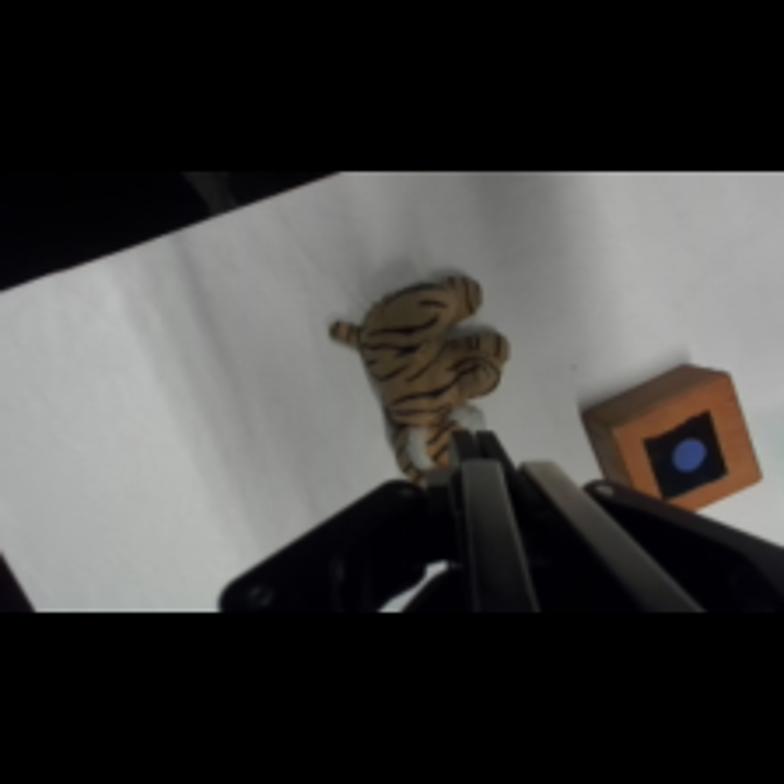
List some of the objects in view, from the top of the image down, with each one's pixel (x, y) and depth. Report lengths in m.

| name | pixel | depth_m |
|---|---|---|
| tiger plush toy | [421, 372] | 0.251 |
| orange wooden box | [621, 432] | 0.283 |

